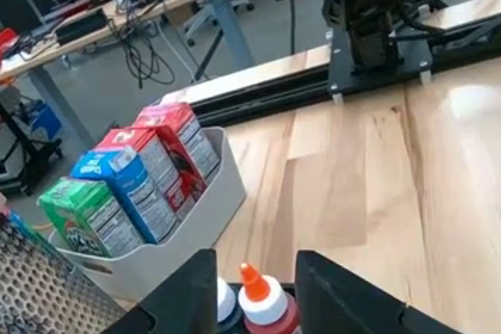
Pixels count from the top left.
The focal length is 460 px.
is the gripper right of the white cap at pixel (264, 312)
nope

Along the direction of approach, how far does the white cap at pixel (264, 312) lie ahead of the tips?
About 13.2 centimeters.

